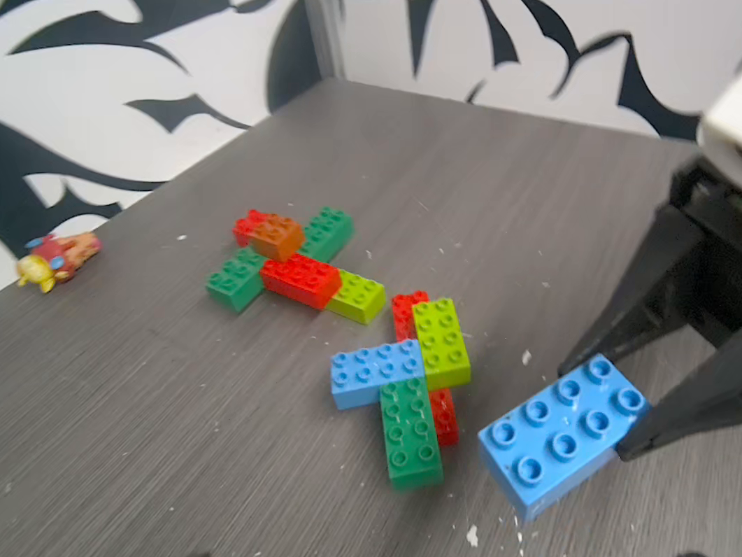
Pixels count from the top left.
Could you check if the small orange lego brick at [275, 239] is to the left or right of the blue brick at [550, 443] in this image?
left
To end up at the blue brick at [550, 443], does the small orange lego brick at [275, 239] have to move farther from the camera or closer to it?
closer
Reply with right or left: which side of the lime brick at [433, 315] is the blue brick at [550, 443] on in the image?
right
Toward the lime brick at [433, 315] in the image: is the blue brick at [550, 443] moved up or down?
up
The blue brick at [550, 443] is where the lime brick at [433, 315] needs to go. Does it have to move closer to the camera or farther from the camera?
closer
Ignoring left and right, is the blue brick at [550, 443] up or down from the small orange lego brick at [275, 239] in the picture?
down
